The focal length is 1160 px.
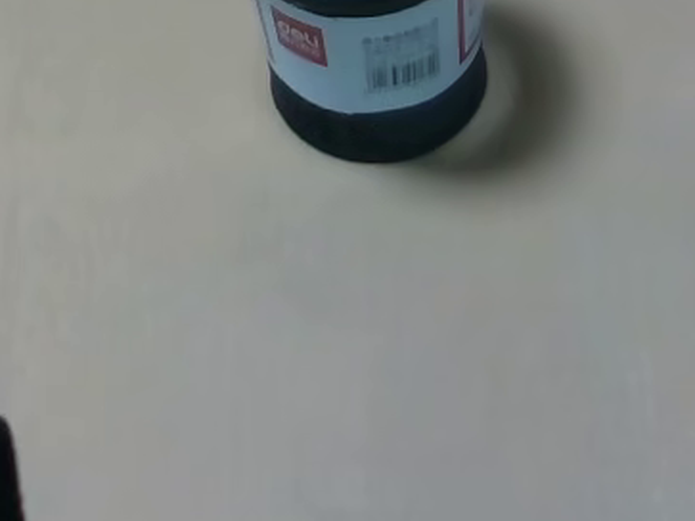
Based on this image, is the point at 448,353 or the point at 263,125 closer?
the point at 448,353

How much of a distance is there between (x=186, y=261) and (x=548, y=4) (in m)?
0.175

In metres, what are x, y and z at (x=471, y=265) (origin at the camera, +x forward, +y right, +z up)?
(0.406, 0.044, -0.002)

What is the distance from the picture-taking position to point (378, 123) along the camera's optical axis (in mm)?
406

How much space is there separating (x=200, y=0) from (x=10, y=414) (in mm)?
180

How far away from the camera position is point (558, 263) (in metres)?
0.403

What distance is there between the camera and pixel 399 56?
372mm

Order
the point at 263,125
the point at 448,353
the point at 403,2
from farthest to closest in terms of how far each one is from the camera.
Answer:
the point at 263,125 > the point at 448,353 > the point at 403,2

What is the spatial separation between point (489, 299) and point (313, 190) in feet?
0.255

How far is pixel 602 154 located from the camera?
1.383 feet

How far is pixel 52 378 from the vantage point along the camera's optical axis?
40.3 centimetres

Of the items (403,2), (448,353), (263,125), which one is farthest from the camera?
(263,125)

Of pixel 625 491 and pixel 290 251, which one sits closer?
pixel 625 491

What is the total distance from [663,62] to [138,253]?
0.686ft

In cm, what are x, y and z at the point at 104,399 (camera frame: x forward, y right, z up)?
(39.7, -8.0, -4.6)

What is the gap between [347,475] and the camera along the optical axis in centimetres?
37.6

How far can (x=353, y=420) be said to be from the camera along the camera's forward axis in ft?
1.262

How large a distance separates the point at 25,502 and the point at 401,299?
136mm

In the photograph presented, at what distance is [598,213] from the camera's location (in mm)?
410

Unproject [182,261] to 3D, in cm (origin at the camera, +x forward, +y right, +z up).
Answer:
(41.8, -5.8, 0.0)

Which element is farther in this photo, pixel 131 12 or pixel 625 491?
pixel 131 12

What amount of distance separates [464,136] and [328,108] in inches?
2.27

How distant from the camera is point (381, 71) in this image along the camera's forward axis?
0.378 meters
